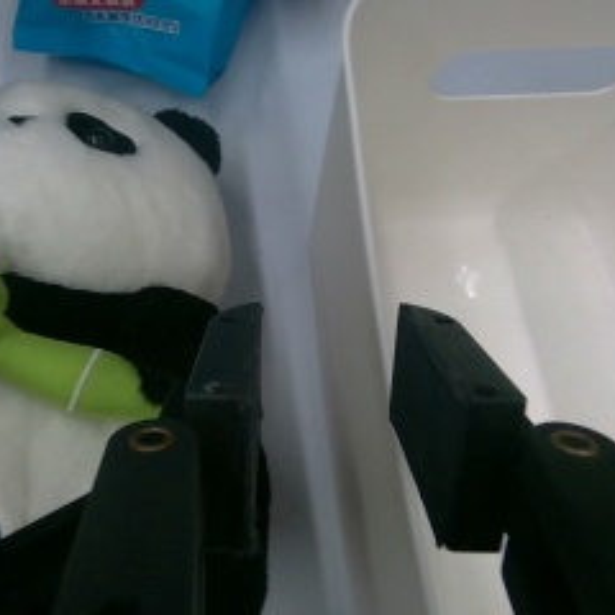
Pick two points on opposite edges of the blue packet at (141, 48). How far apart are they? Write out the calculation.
True size ≈ 11.8 cm
Edges: (14, 48), (231, 48)
Size in pixels = 231 - 14 = 217 px
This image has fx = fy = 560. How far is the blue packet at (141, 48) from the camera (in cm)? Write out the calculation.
Depth = focal length * true size / size in pixels = 560 * 11.8 / 217 = 30.5 cm
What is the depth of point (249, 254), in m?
0.294
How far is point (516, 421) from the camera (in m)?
0.070
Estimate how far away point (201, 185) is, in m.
0.222
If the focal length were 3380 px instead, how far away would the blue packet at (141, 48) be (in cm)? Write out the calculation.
Depth = focal length * true size / size in pixels = 3380 * 11.8 / 217 = 183.8 cm
